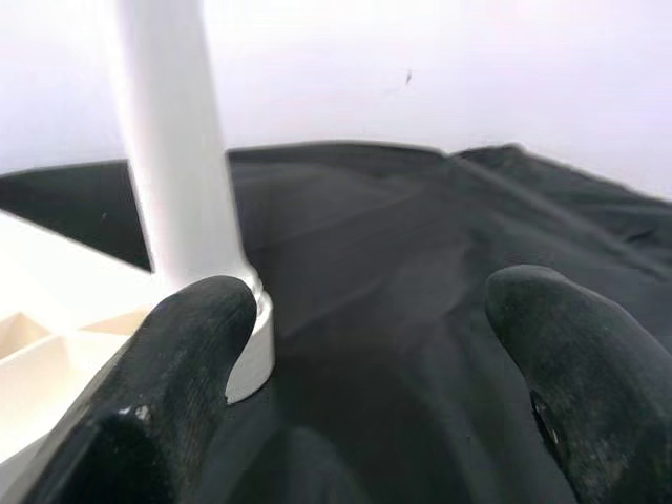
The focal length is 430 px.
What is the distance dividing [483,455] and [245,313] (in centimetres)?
10.7

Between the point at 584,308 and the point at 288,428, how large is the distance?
0.120 metres

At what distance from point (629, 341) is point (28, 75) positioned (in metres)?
0.545

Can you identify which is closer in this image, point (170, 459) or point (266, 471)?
point (170, 459)

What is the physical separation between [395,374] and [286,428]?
0.053 meters

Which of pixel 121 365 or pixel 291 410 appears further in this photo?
pixel 291 410

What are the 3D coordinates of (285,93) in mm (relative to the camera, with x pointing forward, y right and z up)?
(479, -57, 173)

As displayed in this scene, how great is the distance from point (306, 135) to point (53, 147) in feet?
0.900

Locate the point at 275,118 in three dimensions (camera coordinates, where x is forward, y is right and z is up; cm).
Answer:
(48.6, -6.9, 14.8)

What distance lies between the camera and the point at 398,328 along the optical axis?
21.6 centimetres

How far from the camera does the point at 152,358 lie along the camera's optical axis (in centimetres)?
6.5

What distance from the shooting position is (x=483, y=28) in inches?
19.27

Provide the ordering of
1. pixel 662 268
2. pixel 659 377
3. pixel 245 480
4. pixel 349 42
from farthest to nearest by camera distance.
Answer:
1. pixel 349 42
2. pixel 662 268
3. pixel 245 480
4. pixel 659 377

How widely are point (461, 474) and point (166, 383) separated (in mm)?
116

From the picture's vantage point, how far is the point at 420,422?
15.9cm

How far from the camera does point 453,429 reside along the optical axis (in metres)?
0.156

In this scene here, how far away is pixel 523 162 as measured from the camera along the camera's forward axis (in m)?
0.544

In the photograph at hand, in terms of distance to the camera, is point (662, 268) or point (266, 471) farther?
point (662, 268)

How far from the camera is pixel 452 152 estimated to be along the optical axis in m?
0.540

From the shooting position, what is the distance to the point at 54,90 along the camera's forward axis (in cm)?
43.7

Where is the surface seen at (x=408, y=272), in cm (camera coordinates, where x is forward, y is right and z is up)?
(27.2, 4.7, -1.6)

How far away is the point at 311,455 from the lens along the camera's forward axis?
0.149 meters

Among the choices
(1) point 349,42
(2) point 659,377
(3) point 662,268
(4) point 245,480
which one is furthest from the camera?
(1) point 349,42
